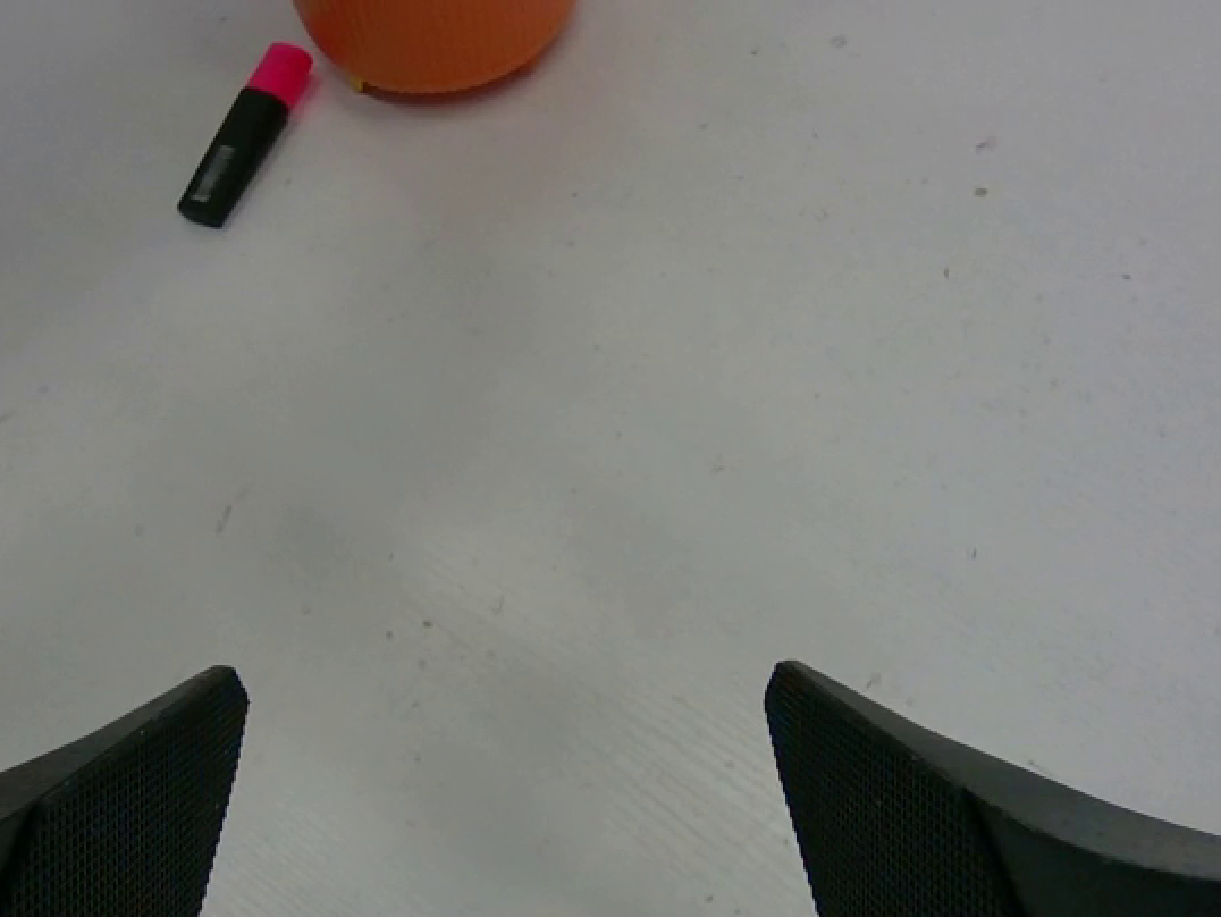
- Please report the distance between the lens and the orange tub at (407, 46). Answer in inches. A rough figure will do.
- 16 inches or so.
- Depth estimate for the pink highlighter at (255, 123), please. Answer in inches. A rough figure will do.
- 17 inches from the camera.
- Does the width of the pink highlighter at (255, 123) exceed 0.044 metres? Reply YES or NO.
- NO
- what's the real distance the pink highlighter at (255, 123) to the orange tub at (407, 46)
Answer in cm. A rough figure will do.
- Looks like 9 centimetres.
